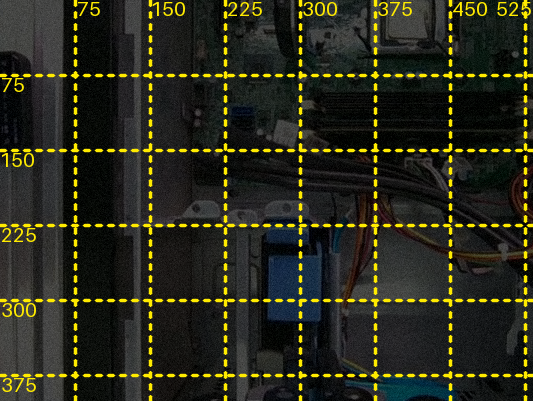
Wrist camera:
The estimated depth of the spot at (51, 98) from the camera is 13.3 inches.
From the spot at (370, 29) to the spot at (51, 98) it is 10.0 inches.
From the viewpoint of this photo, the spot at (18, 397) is 13.4 inches away.
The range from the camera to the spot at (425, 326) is 12.0 inches.
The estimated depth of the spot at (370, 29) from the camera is 11.4 inches.
